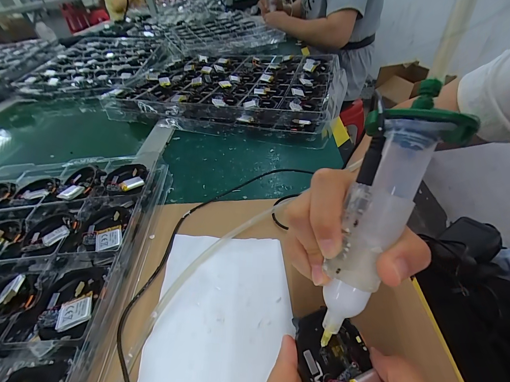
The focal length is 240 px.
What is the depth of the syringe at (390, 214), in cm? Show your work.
Edge pixels: (467, 113), (321, 344)
True span ≈ 15.5 cm
Span in the image = √((467 − 321)² + (344 − 113)²) = 273 px
Distance = focal length × true span ÷ span in the image = 240 × 15.5 ÷ 273 = 13.6 cm
